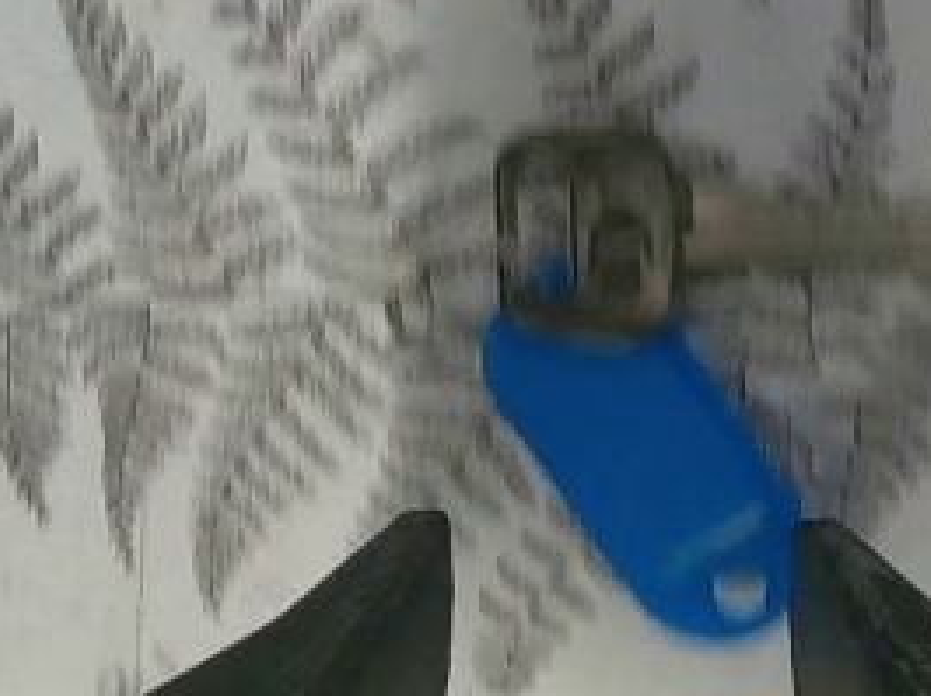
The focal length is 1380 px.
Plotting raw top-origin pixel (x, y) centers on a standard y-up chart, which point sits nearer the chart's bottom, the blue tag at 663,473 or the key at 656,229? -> The key
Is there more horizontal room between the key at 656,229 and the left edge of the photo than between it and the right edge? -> Yes
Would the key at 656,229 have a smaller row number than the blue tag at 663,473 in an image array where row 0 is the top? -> Yes
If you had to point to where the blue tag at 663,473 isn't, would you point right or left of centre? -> Left
